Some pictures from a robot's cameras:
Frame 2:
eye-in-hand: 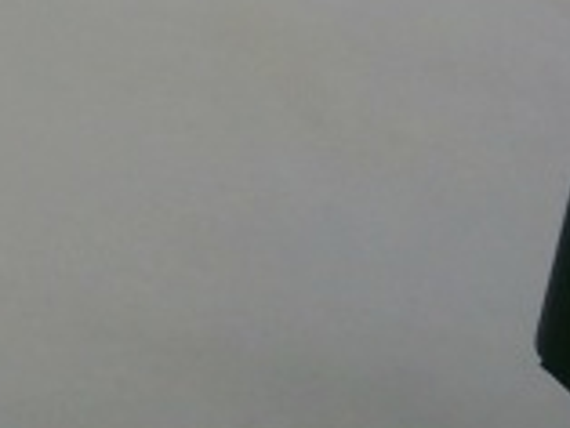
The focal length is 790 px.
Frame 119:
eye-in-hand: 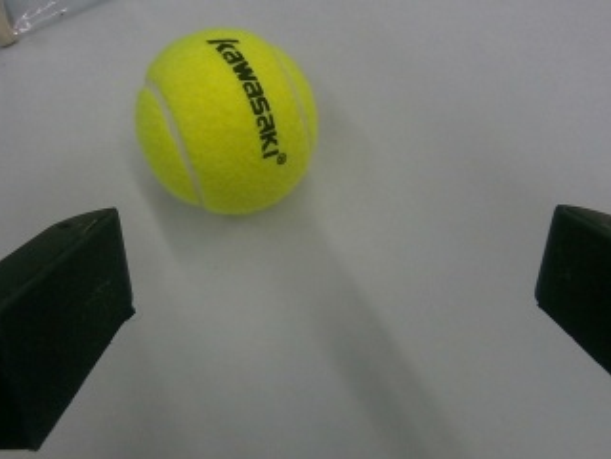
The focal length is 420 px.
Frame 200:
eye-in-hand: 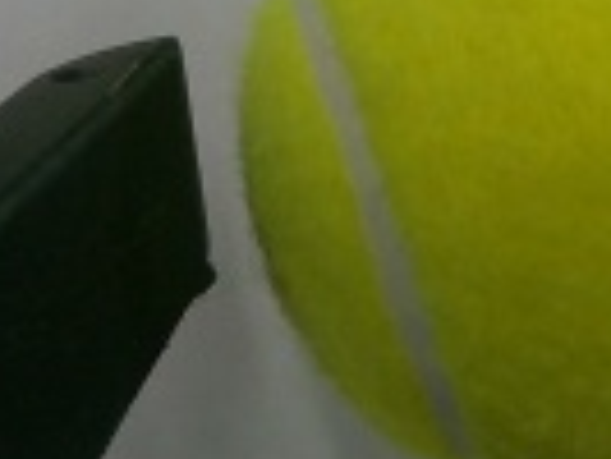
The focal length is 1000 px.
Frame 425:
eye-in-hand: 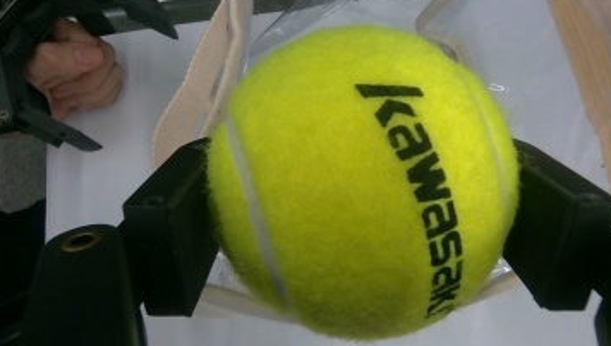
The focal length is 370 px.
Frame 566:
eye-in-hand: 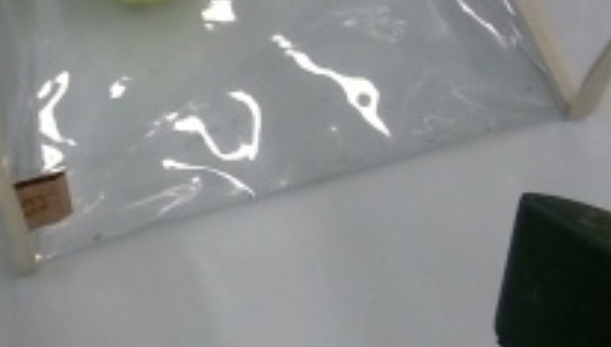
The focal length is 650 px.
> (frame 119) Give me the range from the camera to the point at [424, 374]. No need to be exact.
161 millimeters
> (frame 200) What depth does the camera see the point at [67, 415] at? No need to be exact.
80 millimeters
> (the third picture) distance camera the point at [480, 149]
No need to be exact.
60 millimeters
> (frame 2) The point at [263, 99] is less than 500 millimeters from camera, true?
Yes
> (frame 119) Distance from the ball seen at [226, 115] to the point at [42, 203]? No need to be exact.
107 millimeters
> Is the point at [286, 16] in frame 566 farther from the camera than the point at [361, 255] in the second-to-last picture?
Yes
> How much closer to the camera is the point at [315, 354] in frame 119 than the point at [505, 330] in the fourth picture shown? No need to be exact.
129 millimeters
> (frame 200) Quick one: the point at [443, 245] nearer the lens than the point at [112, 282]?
Yes
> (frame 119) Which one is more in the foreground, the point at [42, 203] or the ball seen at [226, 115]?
The ball seen at [226, 115]
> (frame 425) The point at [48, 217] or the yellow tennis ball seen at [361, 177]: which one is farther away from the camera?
The point at [48, 217]
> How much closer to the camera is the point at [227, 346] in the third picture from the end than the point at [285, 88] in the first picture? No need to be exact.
126 millimeters
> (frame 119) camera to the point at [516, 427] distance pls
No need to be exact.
155 millimeters
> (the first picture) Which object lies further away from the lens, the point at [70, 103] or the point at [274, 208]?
The point at [70, 103]
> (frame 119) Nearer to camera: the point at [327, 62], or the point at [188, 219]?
The point at [188, 219]
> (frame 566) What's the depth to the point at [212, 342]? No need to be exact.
237 millimeters
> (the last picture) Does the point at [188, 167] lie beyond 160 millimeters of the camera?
Yes
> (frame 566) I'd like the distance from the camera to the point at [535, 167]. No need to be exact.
291 millimeters
